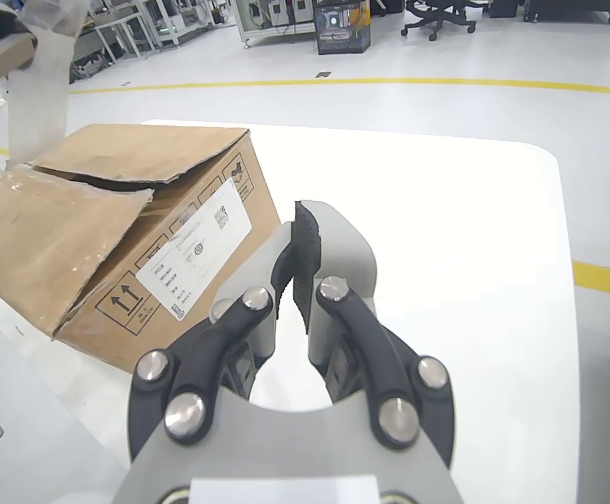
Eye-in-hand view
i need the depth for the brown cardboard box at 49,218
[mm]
236 mm

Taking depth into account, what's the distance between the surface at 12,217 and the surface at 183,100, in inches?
106.0 in

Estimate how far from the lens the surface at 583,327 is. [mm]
817 mm

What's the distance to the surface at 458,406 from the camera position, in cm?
25.0 cm

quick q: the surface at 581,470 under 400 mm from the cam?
nope

